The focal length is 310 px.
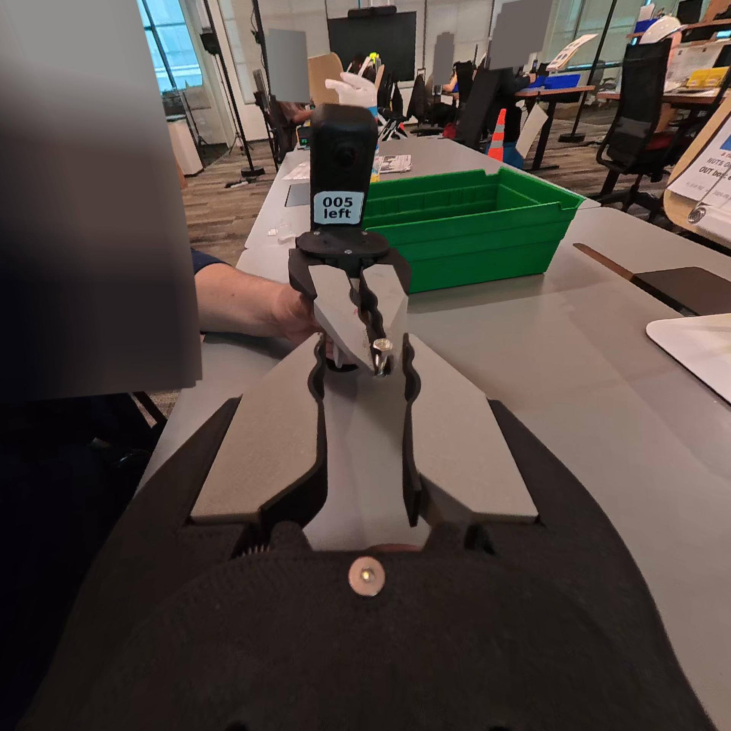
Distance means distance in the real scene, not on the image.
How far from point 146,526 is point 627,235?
732 millimetres

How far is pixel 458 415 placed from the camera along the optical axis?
87mm

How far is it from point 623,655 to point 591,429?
0.26 meters

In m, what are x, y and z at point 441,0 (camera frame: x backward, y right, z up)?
(-4.998, 1.244, 5.947)

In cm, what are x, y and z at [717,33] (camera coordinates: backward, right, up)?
(-319.1, 365.8, 345.2)

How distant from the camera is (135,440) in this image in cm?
32.9

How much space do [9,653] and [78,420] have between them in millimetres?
166

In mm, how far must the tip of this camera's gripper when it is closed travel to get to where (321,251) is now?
108

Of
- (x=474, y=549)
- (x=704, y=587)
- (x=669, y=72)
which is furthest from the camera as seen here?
(x=669, y=72)

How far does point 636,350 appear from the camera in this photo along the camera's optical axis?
324 millimetres

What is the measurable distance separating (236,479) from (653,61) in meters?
3.06

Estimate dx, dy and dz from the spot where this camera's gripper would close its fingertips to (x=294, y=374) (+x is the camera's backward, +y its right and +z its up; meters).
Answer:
(0.049, -0.024, -0.018)

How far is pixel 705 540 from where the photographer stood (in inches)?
7.66

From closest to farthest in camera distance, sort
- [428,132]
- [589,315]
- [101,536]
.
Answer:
[101,536], [589,315], [428,132]

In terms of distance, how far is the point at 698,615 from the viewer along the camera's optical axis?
0.17 meters

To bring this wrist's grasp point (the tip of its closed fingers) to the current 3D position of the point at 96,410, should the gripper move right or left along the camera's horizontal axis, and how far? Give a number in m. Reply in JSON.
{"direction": "left", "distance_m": 0.260}

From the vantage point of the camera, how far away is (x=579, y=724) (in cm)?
3.7

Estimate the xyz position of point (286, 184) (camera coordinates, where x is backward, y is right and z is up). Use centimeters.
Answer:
(-99.9, -25.7, 59.1)

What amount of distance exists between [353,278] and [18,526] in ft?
1.03

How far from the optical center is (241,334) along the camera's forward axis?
0.40 m

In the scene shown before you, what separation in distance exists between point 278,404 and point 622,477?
266mm

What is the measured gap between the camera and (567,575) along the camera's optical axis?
5.3cm

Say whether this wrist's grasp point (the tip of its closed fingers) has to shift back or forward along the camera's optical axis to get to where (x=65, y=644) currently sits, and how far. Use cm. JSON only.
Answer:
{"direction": "back", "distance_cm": 10.7}

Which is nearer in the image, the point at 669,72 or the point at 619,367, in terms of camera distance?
the point at 619,367

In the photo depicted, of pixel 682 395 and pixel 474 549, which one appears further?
pixel 682 395

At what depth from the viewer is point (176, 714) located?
0.121ft
